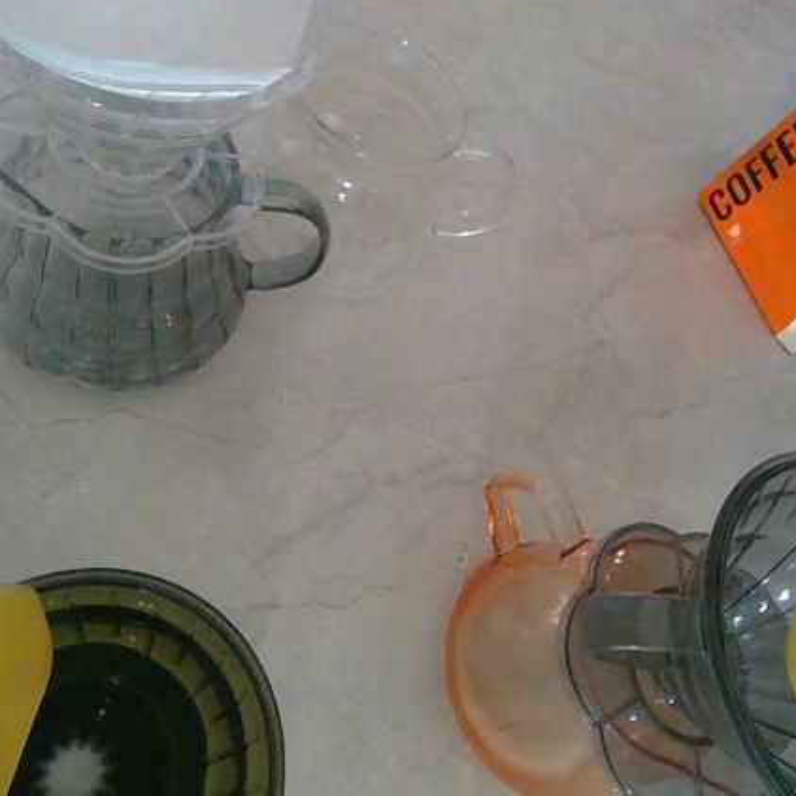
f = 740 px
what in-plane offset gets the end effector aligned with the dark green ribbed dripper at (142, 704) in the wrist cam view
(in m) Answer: Left: 0.08 metres, down: 0.12 metres.
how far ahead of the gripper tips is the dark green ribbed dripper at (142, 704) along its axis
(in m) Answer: Approximately 0.08 metres.
